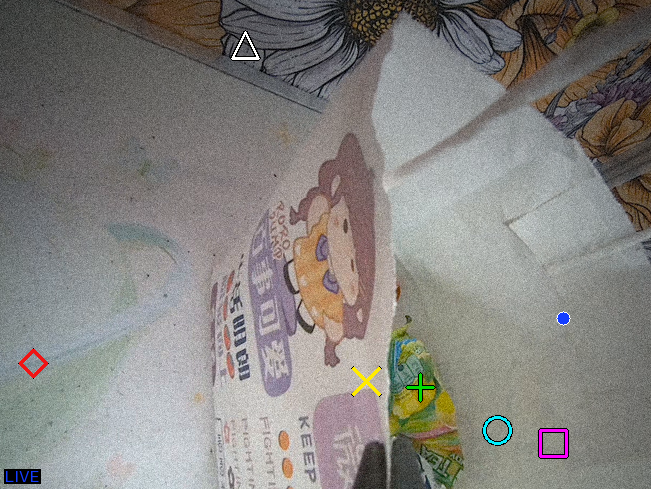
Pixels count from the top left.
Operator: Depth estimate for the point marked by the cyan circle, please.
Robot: 23.8 cm
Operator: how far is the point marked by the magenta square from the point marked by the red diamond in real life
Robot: 33.6 cm
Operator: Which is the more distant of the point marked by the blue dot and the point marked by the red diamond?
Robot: the point marked by the red diamond
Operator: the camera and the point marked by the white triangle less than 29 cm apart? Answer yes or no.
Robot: no
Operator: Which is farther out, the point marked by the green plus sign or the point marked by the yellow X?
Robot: the point marked by the green plus sign
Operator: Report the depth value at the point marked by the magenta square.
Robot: 20.6 cm
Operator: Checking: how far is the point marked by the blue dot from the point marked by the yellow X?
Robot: 17.2 cm
